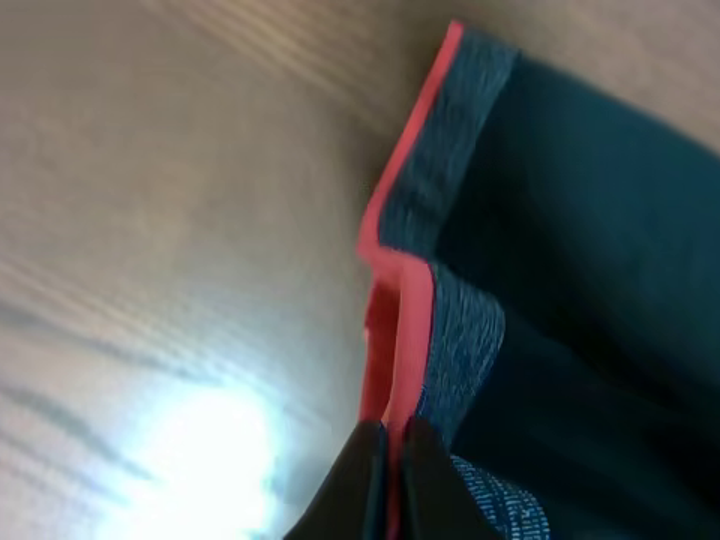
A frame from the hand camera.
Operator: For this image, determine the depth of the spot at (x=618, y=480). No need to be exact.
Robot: Around 0.30 meters.
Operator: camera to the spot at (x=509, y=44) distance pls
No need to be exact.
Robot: Around 0.31 meters.
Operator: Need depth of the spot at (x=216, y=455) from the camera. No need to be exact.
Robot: Around 0.29 meters.
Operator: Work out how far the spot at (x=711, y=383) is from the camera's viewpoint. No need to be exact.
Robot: Around 0.32 meters.
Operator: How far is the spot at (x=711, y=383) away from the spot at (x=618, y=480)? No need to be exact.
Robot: Around 0.10 meters.
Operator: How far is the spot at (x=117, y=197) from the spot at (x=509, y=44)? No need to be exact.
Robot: Around 0.26 meters.
